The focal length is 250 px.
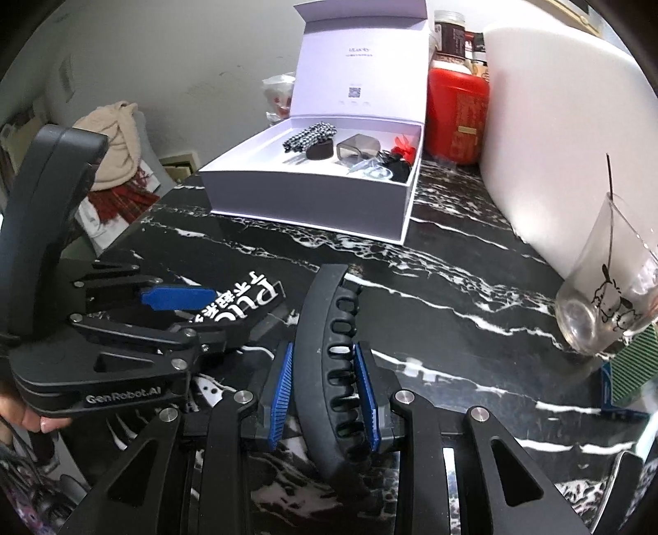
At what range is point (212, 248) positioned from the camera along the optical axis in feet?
0.779

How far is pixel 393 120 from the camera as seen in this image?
0.316 metres

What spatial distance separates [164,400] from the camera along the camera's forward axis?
7.9 centimetres

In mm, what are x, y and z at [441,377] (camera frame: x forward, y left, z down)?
(137, -72, 60)

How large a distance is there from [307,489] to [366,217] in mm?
204

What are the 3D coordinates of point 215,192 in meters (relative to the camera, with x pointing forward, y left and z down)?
(0.256, 0.123, -0.101)

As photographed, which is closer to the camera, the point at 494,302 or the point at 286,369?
the point at 286,369

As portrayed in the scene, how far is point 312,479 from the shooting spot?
105 mm

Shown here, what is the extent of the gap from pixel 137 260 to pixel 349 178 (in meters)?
0.255

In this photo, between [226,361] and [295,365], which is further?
[226,361]

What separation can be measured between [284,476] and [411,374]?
0.096 m

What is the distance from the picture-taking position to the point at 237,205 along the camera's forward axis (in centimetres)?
26.1

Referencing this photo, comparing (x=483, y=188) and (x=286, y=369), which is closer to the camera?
(x=286, y=369)

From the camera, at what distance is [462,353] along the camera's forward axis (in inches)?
5.72

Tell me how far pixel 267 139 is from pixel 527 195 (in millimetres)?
355

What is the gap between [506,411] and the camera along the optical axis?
4.45 inches

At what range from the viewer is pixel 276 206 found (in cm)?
24.1
